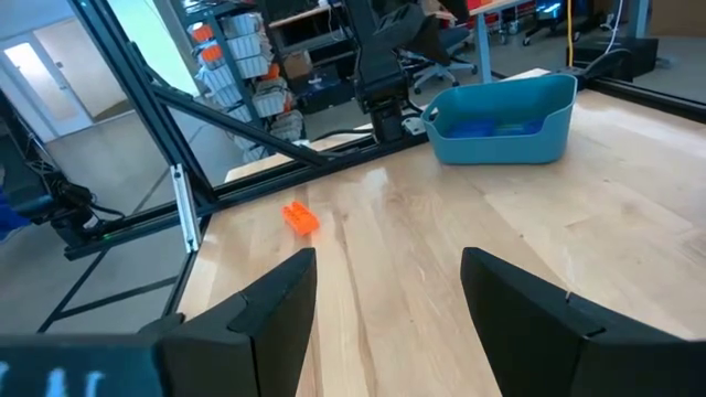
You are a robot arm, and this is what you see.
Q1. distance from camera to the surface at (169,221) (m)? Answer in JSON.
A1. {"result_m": 0.659}

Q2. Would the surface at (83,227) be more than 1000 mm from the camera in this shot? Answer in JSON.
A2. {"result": false}

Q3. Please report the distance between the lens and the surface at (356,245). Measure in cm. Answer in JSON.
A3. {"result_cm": 45.1}

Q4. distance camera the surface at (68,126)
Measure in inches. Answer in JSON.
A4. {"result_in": 165.8}

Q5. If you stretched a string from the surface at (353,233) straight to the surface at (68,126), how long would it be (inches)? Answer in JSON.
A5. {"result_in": 202.3}

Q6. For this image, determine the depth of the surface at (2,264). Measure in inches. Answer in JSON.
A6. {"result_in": 125.3}

